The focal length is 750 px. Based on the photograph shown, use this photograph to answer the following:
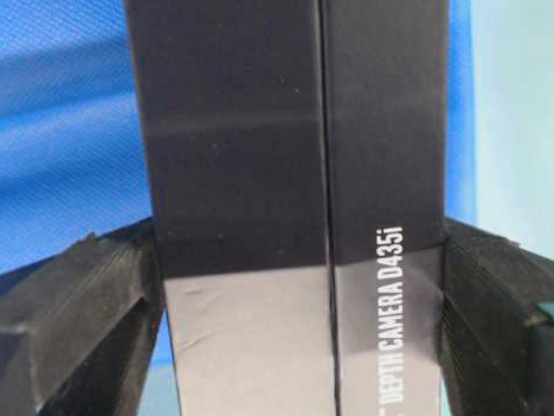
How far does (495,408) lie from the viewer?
0.124 m

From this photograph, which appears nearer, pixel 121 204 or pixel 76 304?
pixel 76 304

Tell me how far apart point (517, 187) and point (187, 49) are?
0.143 meters

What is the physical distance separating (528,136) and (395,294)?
10.7cm

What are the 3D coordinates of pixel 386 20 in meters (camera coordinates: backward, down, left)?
(-0.126, -0.031, -0.018)

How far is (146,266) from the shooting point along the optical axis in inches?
5.91

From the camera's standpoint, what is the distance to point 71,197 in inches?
8.54

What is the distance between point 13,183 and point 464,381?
13.8cm

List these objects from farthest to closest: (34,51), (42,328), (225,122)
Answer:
(34,51) > (225,122) > (42,328)

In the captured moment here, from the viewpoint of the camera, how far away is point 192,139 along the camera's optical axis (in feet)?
0.426

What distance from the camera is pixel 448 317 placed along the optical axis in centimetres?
14.9

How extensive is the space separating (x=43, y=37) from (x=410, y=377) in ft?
0.424

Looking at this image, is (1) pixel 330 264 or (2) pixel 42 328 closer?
(2) pixel 42 328

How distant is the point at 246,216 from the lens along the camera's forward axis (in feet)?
0.443

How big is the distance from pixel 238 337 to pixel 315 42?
5.6cm

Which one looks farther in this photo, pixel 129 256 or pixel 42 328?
pixel 129 256

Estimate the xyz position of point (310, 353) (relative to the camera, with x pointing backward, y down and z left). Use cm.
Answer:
(-14.5, 2.8, -0.6)

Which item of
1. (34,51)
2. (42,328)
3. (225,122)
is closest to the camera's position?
(42,328)

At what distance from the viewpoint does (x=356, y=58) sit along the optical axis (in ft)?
0.418

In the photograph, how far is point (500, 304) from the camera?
0.114 meters

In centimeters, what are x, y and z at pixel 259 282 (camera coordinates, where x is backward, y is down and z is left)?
(-13.9, 1.4, 0.3)

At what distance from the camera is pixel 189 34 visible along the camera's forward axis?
0.124 metres
